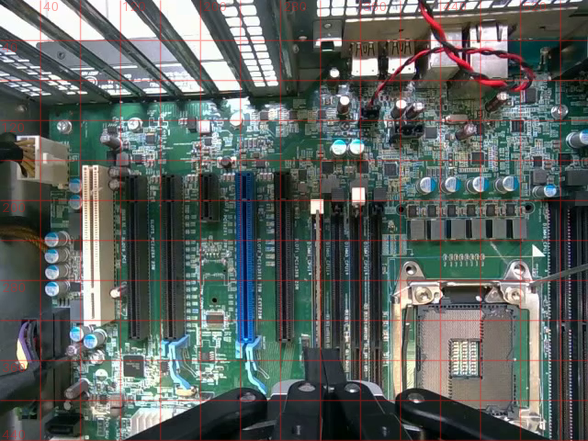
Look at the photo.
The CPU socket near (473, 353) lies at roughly 19.1 centimeters from the camera.
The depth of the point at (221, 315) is 20.1 centimeters.
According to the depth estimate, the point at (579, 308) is 18.3 centimeters from the camera.
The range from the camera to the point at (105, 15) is 12.4 centimeters.
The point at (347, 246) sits 19.7 centimeters from the camera.
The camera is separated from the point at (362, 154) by 19.6 centimeters.
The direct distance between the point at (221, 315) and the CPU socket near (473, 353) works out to 13.8 centimeters.
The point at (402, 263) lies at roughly 19.4 centimeters from the camera.
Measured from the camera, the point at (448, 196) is 19.3 centimeters away.
